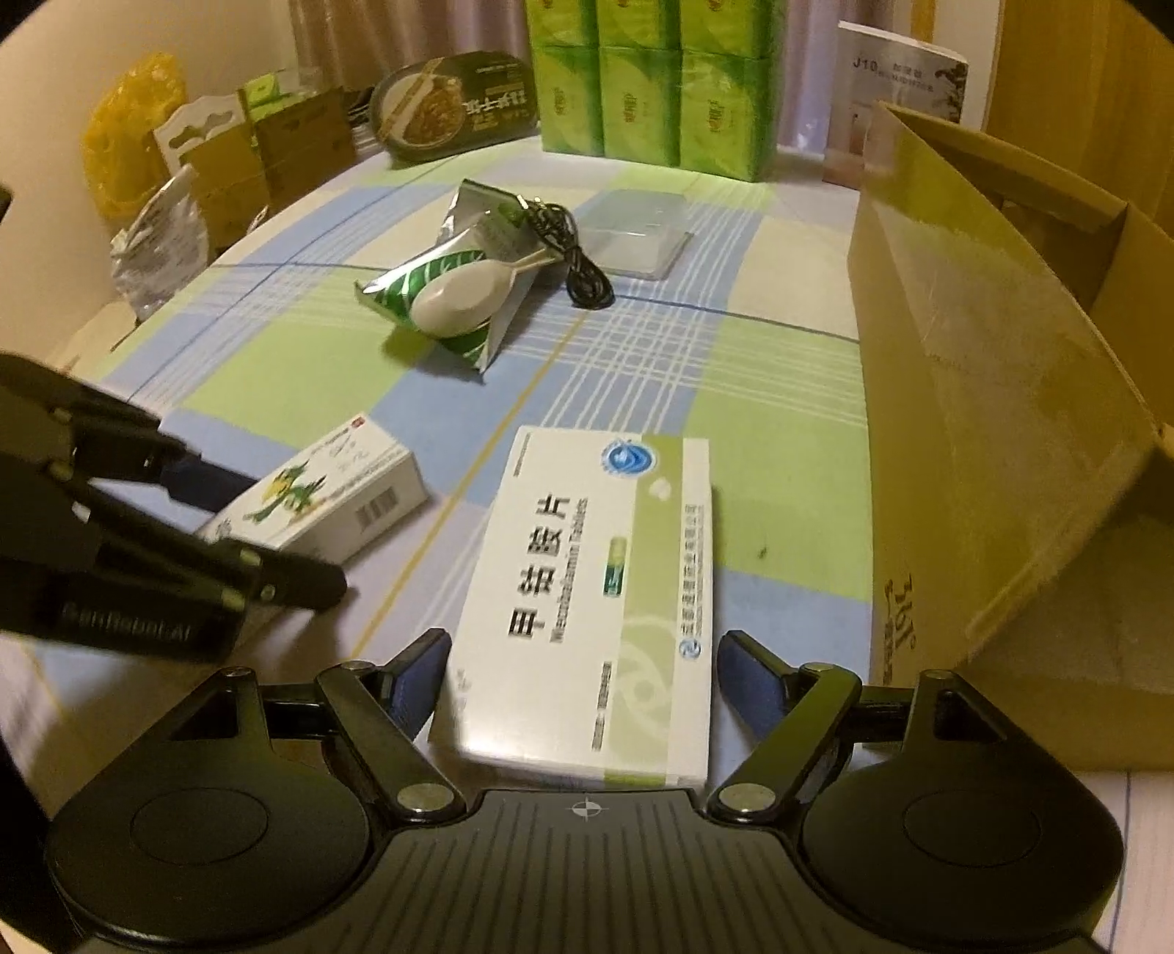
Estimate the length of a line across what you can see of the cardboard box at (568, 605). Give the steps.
Real span ≈ 6.1 cm
Endpoints: (466, 600), (711, 614)
Span in pixels = √((711 - 466)² + (614 - 600)²) = 245 px
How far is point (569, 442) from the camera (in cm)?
16.6
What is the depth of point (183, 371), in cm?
29.0
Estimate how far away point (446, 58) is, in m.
0.451
